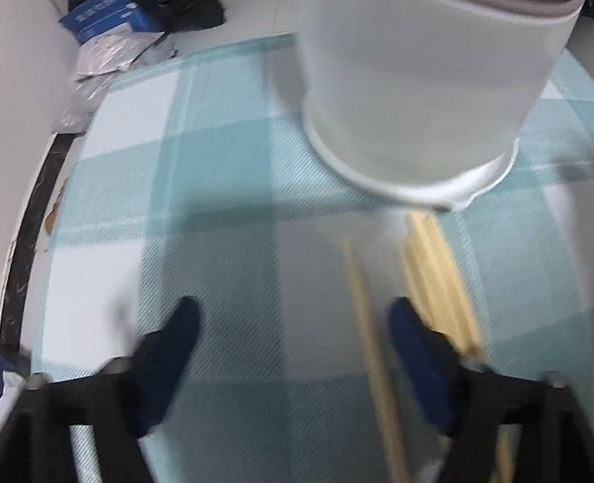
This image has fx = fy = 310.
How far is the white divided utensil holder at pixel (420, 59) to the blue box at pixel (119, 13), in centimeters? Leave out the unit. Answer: 118.6
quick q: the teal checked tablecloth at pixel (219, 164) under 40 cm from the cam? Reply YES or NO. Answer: YES.
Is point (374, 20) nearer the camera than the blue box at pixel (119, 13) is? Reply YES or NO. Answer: YES.
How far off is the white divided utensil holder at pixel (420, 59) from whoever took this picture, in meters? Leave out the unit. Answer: 0.065
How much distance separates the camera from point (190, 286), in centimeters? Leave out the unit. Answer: 13.7
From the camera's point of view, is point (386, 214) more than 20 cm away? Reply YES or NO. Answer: NO.
